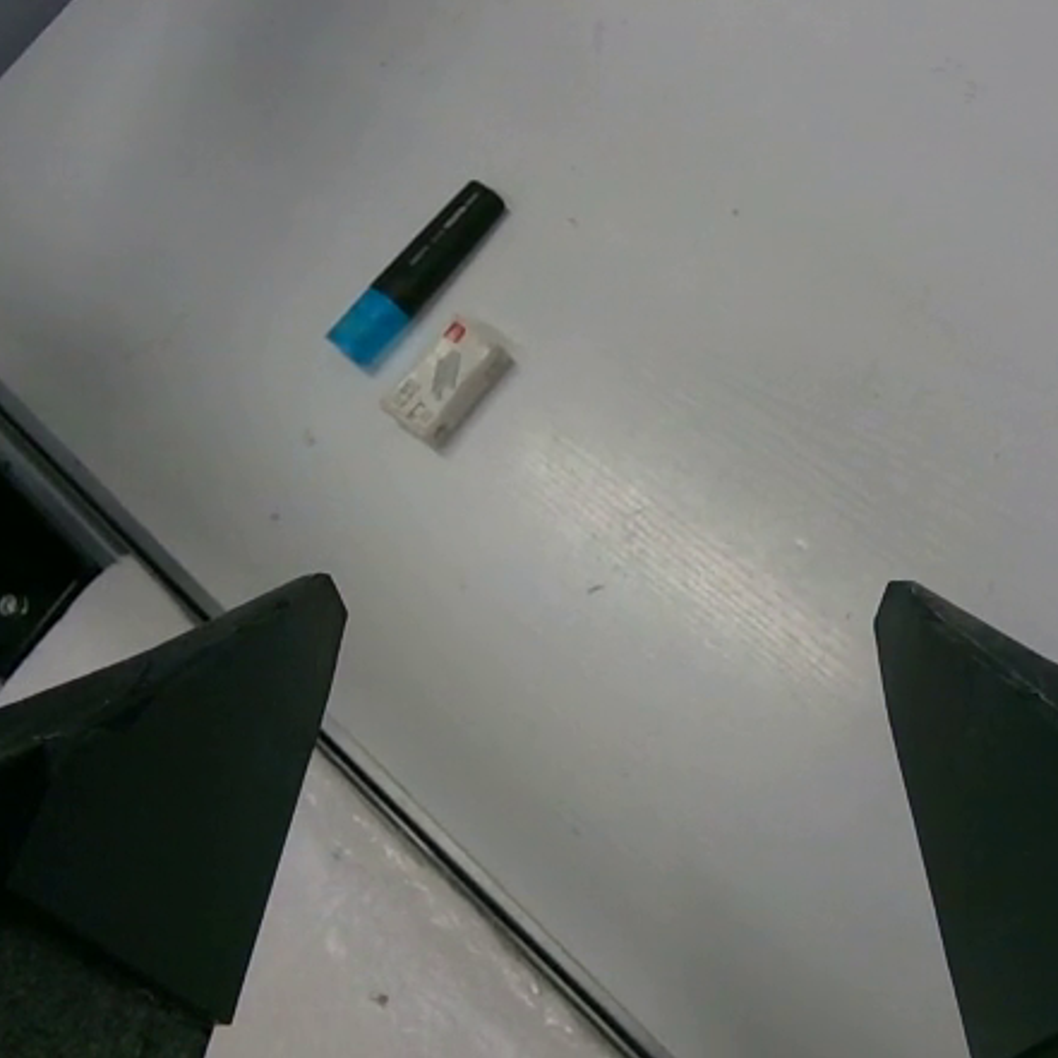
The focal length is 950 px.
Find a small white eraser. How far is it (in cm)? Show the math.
Position in the image: (466, 361)
Edge pixels: (408, 428), (493, 331)
Apparent span = √((493 − 408)² + (428 − 331)²) = 129 px
Actual span ≈ 5.7 cm
Distance = focal length × actual span ÷ apparent span = 950 × 5.7 ÷ 129 = 42.0 cm
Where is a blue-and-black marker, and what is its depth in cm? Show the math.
Position in the image: (375, 320)
Edge pixels: (346, 354), (492, 192)
Apparent span = √((492 − 346)² + (354 − 192)²) = 218 px
Actual span ≈ 10.3 cm
Distance = focal length × actual span ÷ apparent span = 950 × 10.3 ÷ 218 = 44.9 cm
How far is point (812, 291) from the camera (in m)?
0.397
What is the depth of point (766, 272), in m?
0.405
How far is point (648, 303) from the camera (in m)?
0.416
